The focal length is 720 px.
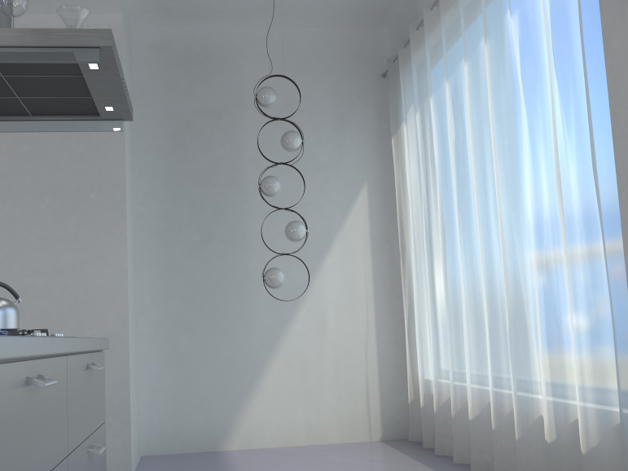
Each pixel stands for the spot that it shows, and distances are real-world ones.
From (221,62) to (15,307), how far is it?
3.70 metres

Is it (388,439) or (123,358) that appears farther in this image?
(388,439)

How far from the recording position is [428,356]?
5.31 meters

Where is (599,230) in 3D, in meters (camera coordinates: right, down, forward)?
(1.22, -0.02, 3.13)

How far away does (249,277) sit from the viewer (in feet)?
19.3

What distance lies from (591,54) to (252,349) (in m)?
3.61

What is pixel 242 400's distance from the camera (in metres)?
5.72

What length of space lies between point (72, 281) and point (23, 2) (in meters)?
2.35

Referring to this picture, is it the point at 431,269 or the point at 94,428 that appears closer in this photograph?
the point at 94,428

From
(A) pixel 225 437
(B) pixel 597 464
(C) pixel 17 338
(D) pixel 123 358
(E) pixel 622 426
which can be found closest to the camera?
(C) pixel 17 338

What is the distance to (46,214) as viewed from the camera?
4.85 metres

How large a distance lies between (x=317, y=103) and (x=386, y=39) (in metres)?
0.86

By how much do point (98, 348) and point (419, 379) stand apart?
9.25 ft

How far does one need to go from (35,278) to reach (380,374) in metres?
2.82

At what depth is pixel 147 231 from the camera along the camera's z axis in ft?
19.0

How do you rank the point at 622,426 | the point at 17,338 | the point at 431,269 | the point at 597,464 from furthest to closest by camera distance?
the point at 431,269 > the point at 597,464 > the point at 622,426 > the point at 17,338

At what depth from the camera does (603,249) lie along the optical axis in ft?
10.2

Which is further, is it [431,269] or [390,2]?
[390,2]

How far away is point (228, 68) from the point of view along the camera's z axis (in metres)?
6.10

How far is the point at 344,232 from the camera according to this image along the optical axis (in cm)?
606

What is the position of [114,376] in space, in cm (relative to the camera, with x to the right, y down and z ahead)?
(-134, 95, 477)

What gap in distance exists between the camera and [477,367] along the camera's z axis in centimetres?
437

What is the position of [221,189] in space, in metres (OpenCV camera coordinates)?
(-0.76, -0.38, 5.94)
